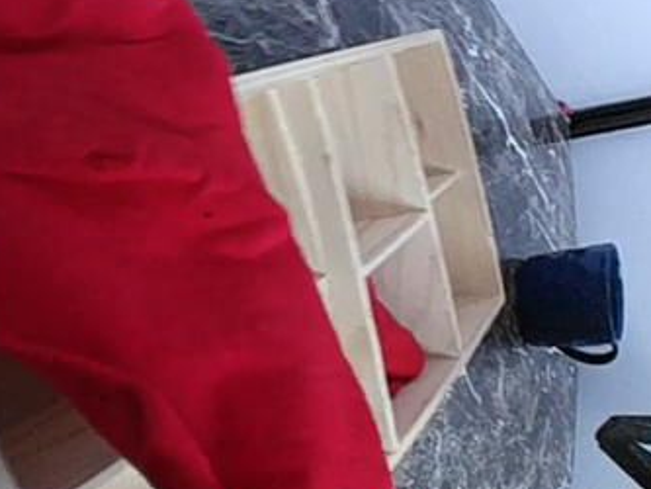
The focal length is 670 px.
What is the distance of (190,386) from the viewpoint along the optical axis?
116mm

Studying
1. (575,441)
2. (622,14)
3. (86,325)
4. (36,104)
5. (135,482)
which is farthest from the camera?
(575,441)

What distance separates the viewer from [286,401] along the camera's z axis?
4.75 inches

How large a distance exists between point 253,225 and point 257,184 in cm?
1.5

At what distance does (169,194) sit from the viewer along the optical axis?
14.4cm

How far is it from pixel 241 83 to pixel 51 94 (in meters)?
0.07

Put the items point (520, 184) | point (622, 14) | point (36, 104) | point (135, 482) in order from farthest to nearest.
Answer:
1. point (622, 14)
2. point (520, 184)
3. point (135, 482)
4. point (36, 104)

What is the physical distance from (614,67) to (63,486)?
0.85m

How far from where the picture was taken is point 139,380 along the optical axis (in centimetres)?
10.7

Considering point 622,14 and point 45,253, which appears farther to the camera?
point 622,14

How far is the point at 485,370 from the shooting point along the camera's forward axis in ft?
1.65

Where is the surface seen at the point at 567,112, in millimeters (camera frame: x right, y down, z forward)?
(354, -180, 918)

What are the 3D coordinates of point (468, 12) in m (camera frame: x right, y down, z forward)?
(0.134, -0.203, 0.572)

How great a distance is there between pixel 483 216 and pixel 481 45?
278 mm

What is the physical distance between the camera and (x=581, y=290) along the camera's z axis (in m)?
0.55

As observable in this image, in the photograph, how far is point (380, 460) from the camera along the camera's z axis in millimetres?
131

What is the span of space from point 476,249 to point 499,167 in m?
0.22

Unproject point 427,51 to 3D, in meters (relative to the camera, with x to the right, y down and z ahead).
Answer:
(0.057, -0.103, 0.354)

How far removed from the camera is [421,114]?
0.37m

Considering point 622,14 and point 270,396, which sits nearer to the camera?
point 270,396

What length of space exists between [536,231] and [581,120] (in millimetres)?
357

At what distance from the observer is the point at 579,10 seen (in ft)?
2.29

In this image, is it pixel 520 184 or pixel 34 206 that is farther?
pixel 520 184
